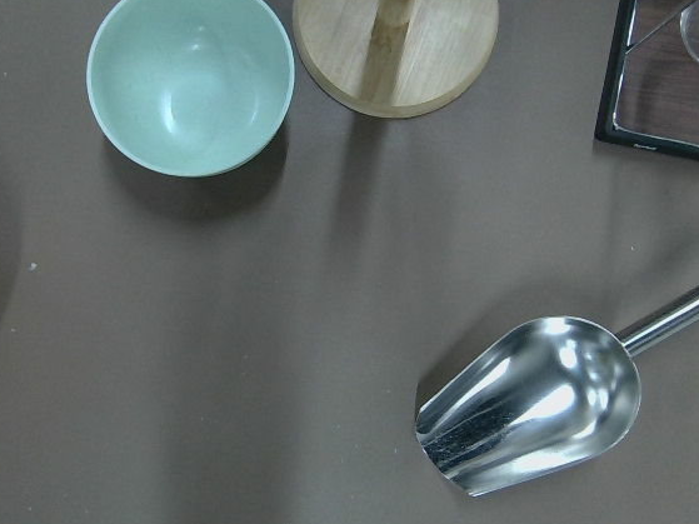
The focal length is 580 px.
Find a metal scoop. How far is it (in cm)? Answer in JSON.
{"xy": [533, 405], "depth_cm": 38.9}
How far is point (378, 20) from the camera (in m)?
0.413
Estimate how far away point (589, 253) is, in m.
0.415
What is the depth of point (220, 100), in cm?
42.0
